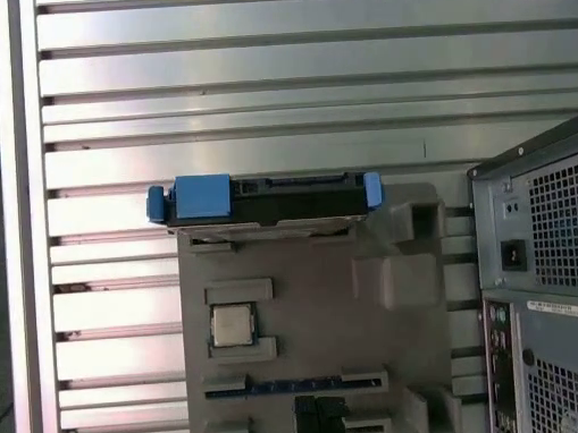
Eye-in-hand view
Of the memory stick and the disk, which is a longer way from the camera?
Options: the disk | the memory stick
the memory stick
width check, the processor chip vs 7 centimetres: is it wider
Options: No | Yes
No
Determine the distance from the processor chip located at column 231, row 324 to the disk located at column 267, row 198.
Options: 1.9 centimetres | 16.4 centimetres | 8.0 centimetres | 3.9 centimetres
16.4 centimetres
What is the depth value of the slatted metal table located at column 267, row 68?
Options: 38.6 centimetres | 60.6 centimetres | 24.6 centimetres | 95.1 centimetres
38.6 centimetres
